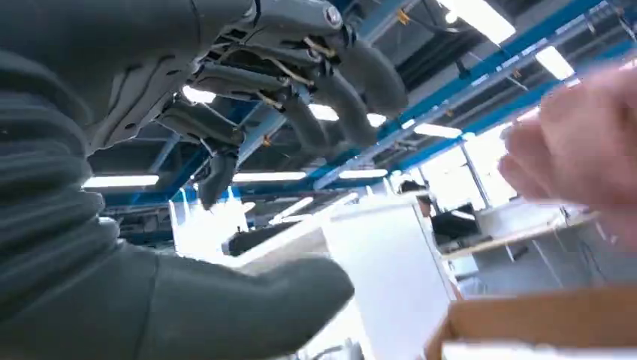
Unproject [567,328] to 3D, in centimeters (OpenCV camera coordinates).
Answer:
(10.0, 5.9, 13.3)

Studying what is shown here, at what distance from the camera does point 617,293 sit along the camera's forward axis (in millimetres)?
122

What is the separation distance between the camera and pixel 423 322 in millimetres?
408

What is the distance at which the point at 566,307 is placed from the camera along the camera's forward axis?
13.4 cm

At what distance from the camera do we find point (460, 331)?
171 mm

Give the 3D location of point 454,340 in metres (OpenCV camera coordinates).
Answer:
(0.069, 0.083, 0.173)

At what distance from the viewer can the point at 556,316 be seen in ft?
0.447

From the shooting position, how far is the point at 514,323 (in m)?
0.150

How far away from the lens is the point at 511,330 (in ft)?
0.495

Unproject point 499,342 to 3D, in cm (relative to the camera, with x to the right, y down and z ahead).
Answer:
(8.4, 7.6, 15.5)

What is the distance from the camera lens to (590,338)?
127 mm

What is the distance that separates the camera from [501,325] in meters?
0.154
